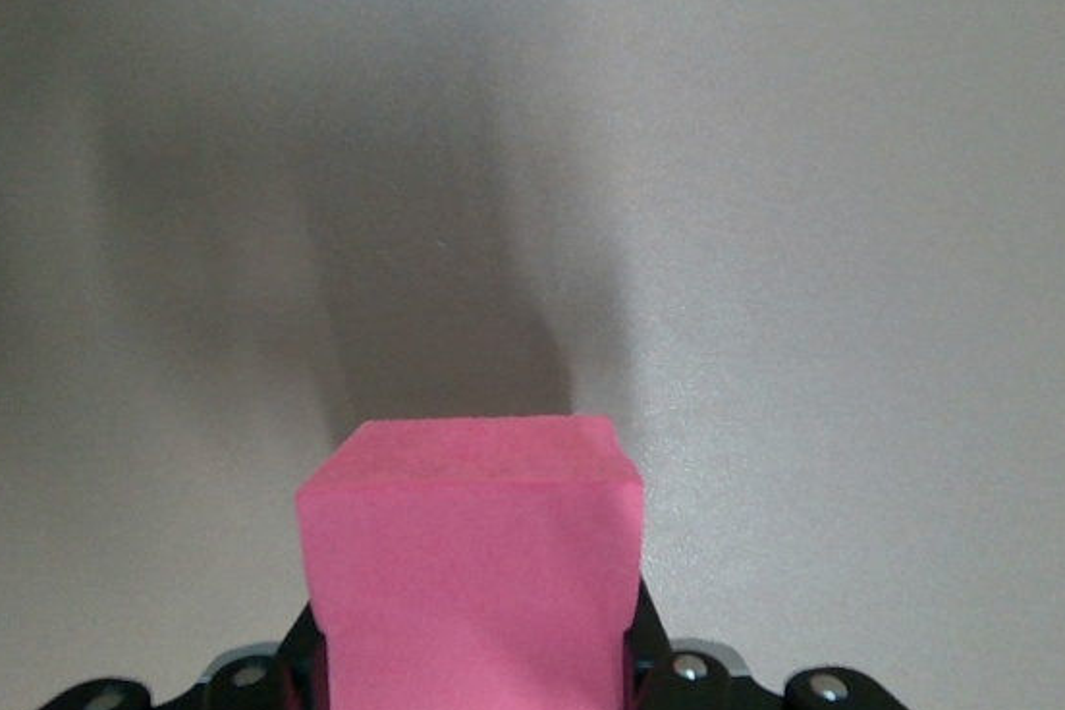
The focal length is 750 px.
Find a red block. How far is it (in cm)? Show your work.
Position in the image: (473, 546)
Edge pixels: (311, 600), (635, 600)
Span in pixels = 635 - 311 = 324 px
Physical span ≈ 5.4 cm
Depth = focal length × physical span / span in pixels = 750 × 5.4 / 324 = 12.5 cm
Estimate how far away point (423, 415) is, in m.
0.218
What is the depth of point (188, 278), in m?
0.213
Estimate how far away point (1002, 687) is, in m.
0.229
